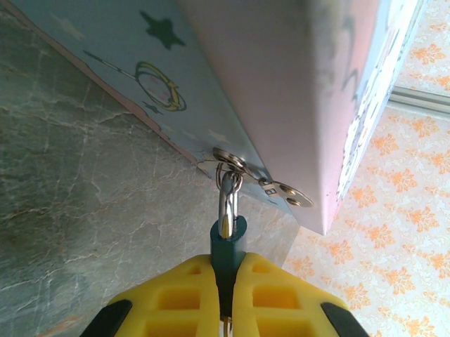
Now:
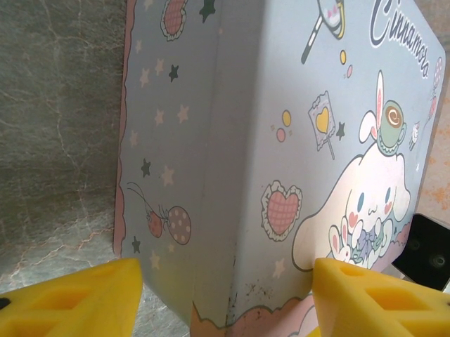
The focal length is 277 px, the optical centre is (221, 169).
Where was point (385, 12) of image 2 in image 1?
out of view
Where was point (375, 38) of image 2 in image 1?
out of view
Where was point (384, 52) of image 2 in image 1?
out of view
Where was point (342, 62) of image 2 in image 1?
out of view
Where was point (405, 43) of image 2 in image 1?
out of view
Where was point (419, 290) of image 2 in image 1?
on the gripper
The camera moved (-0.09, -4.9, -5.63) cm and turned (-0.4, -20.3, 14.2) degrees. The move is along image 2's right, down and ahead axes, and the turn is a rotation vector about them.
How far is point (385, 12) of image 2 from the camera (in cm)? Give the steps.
In image 1: out of view, so can't triangulate
Depth ≈ 9.1 cm
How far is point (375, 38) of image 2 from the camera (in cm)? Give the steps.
In image 1: out of view, so can't triangulate
Depth ≈ 8.9 cm
